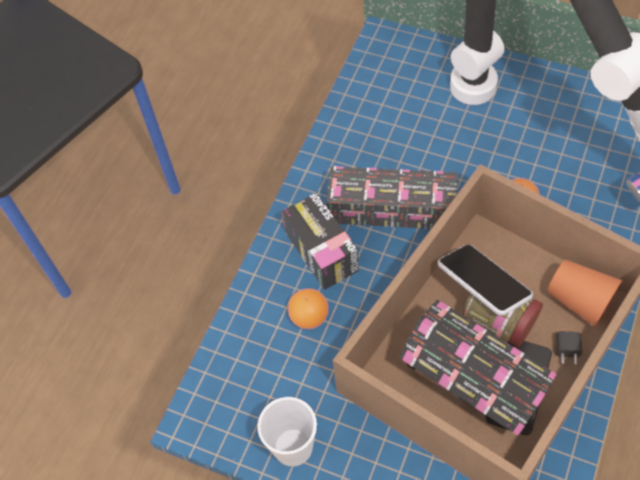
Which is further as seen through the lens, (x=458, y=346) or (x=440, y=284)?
(x=440, y=284)

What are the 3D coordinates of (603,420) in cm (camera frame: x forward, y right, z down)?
(128.7, 41.2, 26.2)

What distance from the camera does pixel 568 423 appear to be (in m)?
1.288

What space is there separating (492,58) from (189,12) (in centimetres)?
133.5

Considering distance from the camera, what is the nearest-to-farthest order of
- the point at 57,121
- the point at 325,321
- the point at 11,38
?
the point at 325,321, the point at 57,121, the point at 11,38

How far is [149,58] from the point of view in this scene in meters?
2.530

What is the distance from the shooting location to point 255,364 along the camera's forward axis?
1.366 m

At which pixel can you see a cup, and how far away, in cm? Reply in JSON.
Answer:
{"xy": [288, 430], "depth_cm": 130.3}

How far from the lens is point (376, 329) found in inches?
51.23

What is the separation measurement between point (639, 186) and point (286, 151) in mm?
1134

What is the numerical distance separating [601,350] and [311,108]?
135.2cm

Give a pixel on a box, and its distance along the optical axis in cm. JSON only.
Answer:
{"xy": [389, 196], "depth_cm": 143.2}

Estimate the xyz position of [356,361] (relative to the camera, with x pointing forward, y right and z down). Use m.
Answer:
(1.295, 0.053, 0.178)

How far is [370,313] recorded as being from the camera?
1265 mm

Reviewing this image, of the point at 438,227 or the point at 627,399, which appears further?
the point at 627,399

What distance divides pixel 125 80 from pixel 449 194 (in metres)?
0.812

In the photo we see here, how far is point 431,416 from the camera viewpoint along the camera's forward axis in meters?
1.181

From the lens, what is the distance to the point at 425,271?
4.525 ft

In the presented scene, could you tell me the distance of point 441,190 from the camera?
56.37 inches
